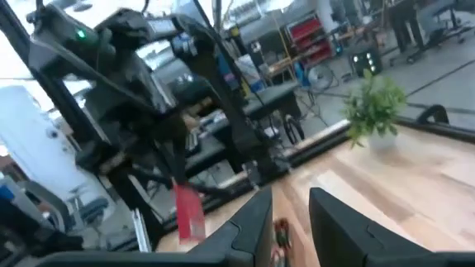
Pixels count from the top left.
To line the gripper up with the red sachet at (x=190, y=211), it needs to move 10 cm left.
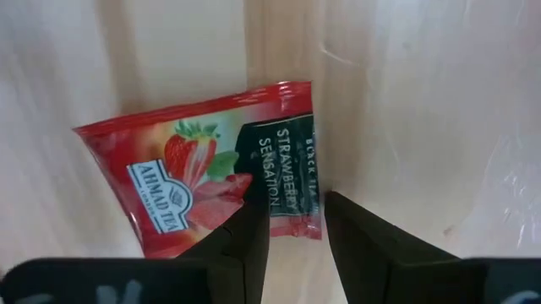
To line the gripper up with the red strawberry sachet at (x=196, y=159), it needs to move 4 cm left.
